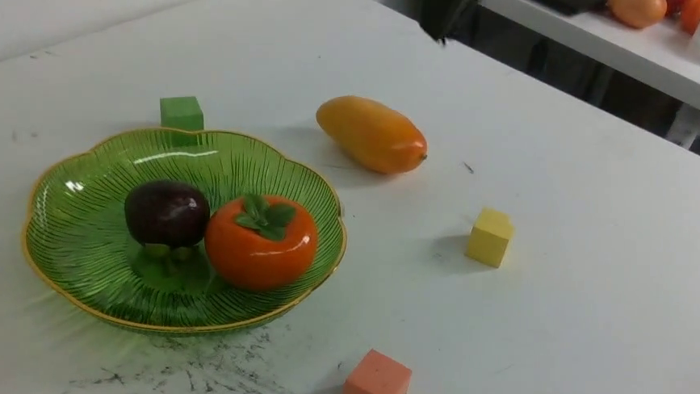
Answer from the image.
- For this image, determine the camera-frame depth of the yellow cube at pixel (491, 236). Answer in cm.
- The depth is 66.3 cm.
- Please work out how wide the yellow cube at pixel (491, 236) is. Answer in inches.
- Around 1.4 in, I'd say.
